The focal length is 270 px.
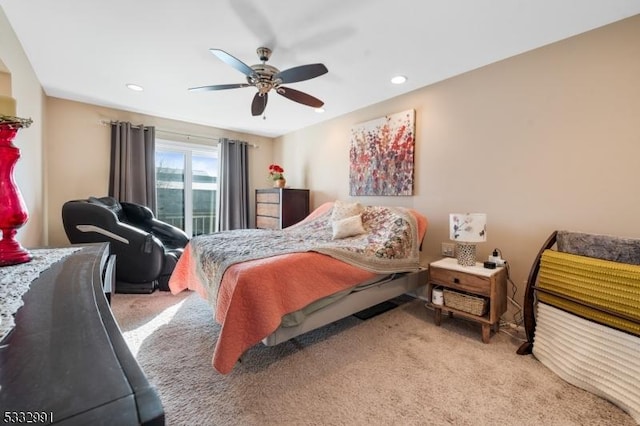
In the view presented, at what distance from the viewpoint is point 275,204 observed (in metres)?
4.34

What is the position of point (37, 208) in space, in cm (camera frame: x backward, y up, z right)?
(-292, 5, -306)

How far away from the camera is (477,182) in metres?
2.60

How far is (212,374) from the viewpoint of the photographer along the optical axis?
1741 mm

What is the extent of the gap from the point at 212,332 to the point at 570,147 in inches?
127

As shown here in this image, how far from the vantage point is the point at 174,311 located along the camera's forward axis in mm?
2656

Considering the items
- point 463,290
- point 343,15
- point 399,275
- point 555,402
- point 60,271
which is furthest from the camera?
point 399,275

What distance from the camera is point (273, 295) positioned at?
172cm

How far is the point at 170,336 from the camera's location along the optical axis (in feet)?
7.18

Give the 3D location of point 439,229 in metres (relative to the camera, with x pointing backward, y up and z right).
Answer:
(-2.94, -0.18, 1.30)

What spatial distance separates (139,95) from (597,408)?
490 cm

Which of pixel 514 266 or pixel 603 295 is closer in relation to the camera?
pixel 603 295

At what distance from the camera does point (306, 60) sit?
2449 mm

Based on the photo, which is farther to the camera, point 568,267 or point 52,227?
point 52,227

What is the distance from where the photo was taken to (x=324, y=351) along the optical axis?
2.02 m

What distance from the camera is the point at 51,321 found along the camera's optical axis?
64 cm

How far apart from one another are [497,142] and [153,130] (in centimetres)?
446

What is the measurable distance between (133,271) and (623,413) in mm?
4051

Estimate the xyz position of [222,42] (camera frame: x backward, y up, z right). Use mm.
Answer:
(-2170, 1374, -786)

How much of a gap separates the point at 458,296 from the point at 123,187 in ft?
14.5

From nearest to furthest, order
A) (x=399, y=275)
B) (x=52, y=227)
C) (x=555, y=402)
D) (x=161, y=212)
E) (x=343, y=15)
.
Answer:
(x=555, y=402) < (x=343, y=15) < (x=399, y=275) < (x=52, y=227) < (x=161, y=212)

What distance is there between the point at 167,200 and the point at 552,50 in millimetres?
5054
